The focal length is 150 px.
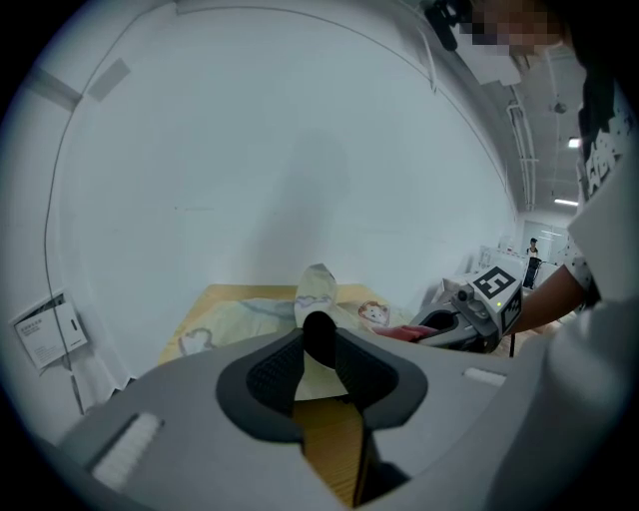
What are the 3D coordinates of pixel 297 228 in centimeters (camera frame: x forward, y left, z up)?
(50.2, 7.9, 8.8)

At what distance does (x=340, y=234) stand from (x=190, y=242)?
1.717ft

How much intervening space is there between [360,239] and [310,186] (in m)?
0.284

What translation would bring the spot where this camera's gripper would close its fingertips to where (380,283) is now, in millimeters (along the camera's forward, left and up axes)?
(575, -282, -91)

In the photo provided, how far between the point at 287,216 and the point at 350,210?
240mm

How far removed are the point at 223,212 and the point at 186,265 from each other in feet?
0.732

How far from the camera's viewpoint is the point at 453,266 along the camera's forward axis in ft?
3.021

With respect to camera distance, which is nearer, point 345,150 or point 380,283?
point 345,150

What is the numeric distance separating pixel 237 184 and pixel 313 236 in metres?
0.303

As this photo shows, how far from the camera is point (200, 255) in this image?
41.4cm

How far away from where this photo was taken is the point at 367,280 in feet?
2.143

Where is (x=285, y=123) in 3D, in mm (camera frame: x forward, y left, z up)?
(405, 119, 441)

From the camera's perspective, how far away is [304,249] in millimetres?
527

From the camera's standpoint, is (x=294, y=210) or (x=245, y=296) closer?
(x=245, y=296)

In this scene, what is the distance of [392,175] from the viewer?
57.9 centimetres

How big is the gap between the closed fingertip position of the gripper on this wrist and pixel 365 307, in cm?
23.8

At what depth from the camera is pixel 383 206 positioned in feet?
1.958

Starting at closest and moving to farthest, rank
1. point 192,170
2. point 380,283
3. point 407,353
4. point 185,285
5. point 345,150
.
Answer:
point 407,353 → point 192,170 → point 185,285 → point 345,150 → point 380,283

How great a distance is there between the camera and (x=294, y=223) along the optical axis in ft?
1.626

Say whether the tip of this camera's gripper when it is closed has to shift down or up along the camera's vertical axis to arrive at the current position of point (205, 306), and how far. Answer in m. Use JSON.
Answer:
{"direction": "down", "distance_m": 0.084}

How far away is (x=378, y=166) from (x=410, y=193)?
0.732ft

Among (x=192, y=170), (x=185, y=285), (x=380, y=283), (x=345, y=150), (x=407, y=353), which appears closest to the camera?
(x=407, y=353)

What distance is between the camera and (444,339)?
5.97 inches

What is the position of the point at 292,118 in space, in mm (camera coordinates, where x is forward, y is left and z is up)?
(407, 97, 466)

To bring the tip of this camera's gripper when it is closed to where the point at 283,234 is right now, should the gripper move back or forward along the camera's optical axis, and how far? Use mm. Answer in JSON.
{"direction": "forward", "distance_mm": 382}

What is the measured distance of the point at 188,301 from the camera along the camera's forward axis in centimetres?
42.5

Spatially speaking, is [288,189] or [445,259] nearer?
[288,189]
